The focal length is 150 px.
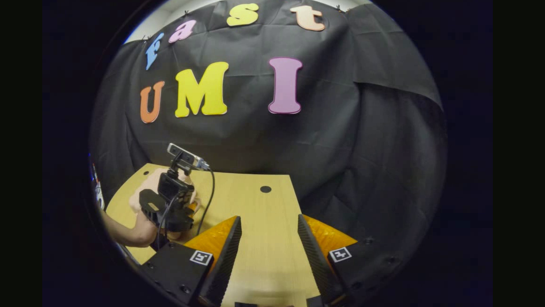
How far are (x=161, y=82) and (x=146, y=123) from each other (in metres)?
0.314

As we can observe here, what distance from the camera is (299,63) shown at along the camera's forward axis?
2.161ft

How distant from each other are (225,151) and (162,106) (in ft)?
1.654

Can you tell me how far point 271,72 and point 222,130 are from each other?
0.426 m

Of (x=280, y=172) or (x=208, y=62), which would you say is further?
(x=280, y=172)

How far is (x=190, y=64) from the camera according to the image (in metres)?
0.627

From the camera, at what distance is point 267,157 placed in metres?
0.857

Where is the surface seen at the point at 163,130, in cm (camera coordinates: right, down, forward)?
(-65.5, -16.9, 75.1)

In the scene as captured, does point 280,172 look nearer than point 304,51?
No

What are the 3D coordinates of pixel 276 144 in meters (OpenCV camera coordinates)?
(0.024, -0.056, 0.830)

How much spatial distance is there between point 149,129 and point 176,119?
0.233 meters

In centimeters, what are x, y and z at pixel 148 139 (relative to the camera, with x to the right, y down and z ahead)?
(-80.2, -12.3, 75.9)

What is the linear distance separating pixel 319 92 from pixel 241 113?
42.4 centimetres

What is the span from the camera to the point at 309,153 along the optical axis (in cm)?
85.7

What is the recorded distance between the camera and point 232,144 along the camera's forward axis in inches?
32.13

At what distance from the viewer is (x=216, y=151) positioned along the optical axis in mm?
828

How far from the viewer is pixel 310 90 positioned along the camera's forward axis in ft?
2.386

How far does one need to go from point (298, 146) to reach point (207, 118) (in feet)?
1.727

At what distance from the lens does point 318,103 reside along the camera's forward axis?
755 mm

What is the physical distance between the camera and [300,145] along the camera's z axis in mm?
838
